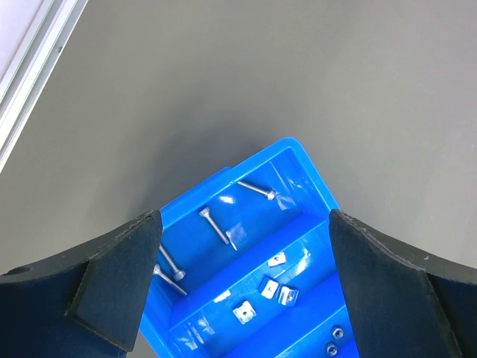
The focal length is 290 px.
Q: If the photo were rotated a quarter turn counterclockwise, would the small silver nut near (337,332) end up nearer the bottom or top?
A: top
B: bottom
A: A
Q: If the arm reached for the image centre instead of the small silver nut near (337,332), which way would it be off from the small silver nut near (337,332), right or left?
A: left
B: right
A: A
